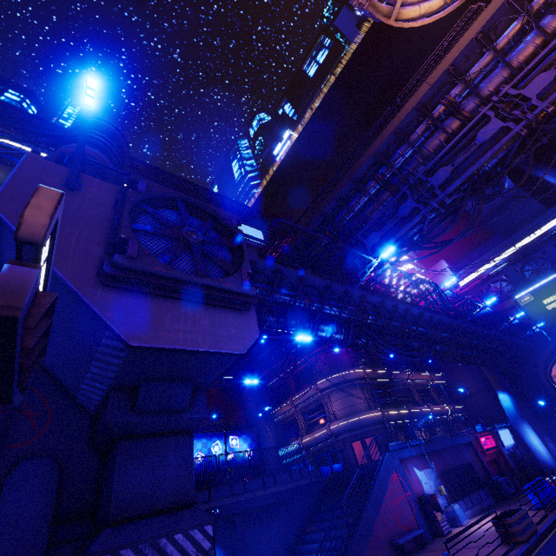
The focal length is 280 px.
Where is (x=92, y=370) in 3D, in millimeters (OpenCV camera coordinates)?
(-5364, 2676, 8039)

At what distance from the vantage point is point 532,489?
54.7 feet

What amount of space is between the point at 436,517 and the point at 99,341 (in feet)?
71.4

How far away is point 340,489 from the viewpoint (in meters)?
20.0

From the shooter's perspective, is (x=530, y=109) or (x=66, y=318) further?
(x=530, y=109)

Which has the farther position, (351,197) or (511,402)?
(511,402)

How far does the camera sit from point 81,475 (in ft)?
27.5

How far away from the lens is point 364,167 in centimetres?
1759

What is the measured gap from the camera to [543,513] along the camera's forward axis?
15250 mm

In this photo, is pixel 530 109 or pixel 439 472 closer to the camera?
pixel 530 109

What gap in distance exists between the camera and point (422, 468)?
20297 millimetres

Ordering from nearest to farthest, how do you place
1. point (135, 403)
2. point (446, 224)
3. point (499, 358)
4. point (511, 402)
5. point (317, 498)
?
point (135, 403), point (317, 498), point (499, 358), point (511, 402), point (446, 224)

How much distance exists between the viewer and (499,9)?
42.0ft

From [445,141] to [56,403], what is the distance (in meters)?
21.6

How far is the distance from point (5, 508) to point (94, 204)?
26.5 feet

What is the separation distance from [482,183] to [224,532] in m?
24.2

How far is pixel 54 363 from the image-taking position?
355 inches

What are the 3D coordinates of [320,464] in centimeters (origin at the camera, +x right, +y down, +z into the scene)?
(467, 2063, 3078)

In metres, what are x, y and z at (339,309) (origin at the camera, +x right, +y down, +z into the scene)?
(3.58, 1.85, 16.25)

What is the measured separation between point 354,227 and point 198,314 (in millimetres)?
14660

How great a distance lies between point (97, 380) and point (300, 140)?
7914 cm

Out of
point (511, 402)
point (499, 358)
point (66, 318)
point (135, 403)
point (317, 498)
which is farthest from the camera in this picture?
point (511, 402)

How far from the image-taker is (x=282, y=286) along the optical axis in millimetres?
14609
